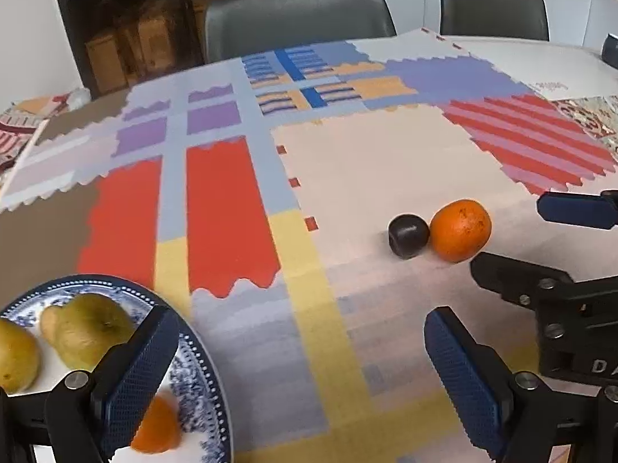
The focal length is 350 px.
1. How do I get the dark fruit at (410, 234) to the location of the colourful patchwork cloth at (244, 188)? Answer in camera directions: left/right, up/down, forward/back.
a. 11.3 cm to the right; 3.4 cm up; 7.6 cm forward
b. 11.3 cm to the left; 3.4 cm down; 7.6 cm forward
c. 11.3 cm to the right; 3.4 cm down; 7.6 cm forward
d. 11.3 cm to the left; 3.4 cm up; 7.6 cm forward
d.
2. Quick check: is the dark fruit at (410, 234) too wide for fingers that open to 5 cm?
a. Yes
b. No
b.
